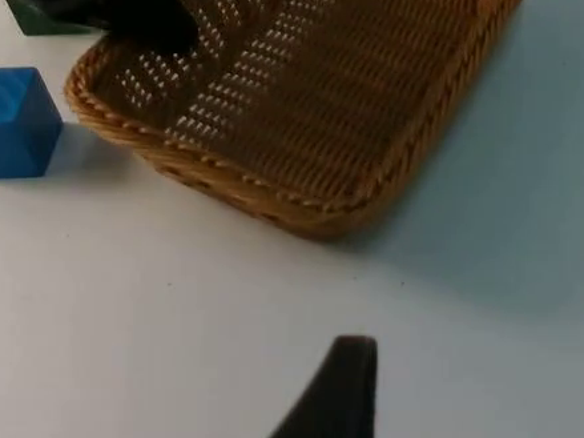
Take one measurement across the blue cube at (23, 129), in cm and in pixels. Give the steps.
Physical size ≈ 6.8 cm
Edges: (23, 68), (23, 177)
Apparent size = 177 − 68 = 109 px
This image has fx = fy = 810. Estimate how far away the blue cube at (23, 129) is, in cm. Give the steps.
Distance = focal length × physical size / apparent size = 810 × 6.8 / 109 = 50.5 cm
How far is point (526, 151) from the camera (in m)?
0.524
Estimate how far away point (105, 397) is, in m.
0.420
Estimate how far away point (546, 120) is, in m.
0.541
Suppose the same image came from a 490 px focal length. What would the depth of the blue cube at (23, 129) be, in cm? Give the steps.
Distance = focal length × physical size / apparent size = 490 × 6.8 / 109 = 30.6 cm
